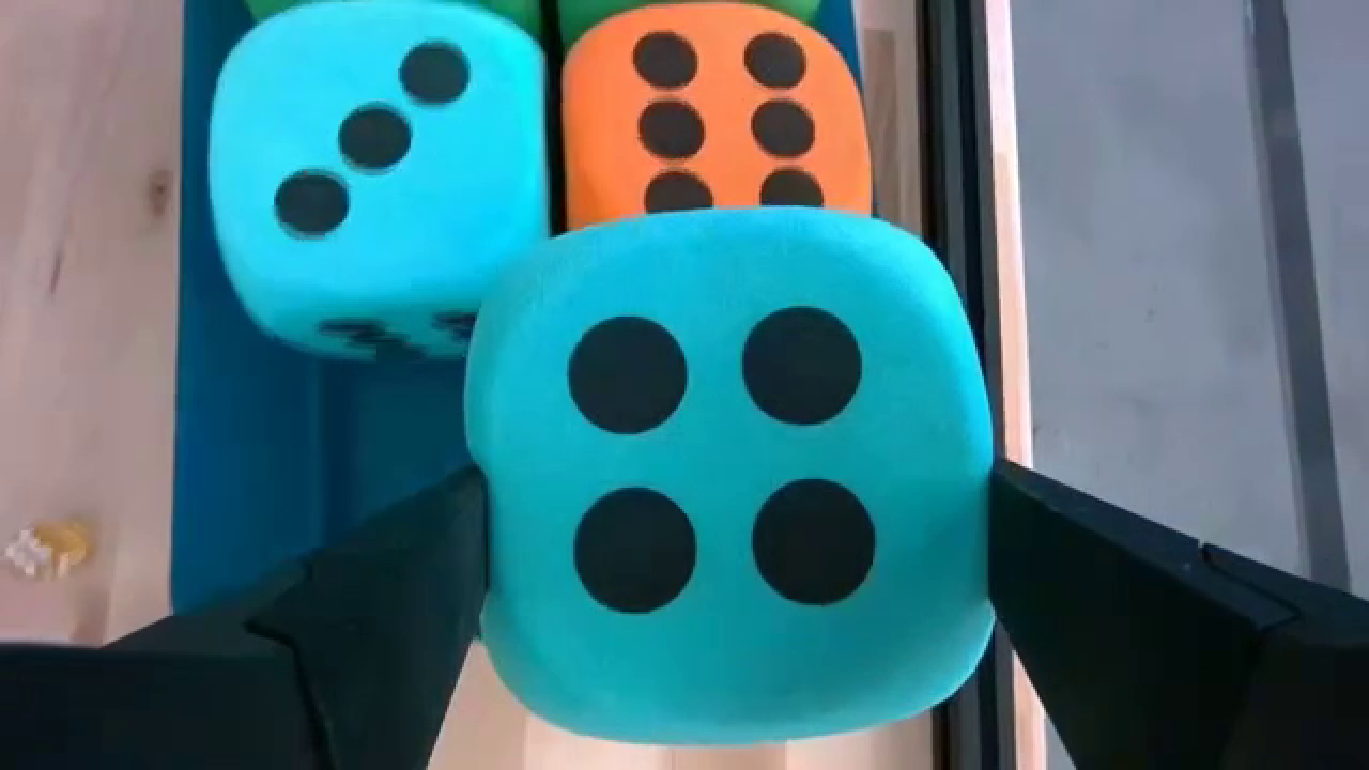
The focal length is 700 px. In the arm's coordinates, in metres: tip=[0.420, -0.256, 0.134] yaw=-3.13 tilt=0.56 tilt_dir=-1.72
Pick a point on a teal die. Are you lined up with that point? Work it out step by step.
Teal die: pixel (377, 129)
Going straight down, the gripper lands at: (749, 498)
Error right in the image ~ -0.080 m
Error up in the image ~ 0.088 m
Image right, in the arm's axes = (cos(yaw), sin(yaw)) = (cos(-3.13), sin(-3.13)) = (-1.000, -0.012)
Image up, in the arm's axes = (-sin(yaw), cos(yaw)) = (0.012, -1.000)
Move = error right * image right + error up * image up = -0.080 * (-1.000, -0.012) + 0.088 * (0.012, -1.000) = (0.081, -0.087) m
Goal = tip + move = (0.420, -0.256) + (0.081, -0.087) = (0.501, -0.343) m
Distance to move = sqrt(0.081**2 + (-0.087)**2) = 0.119 m
Lined up (within 0.02 m)? 0.119 >= 0.02, so no
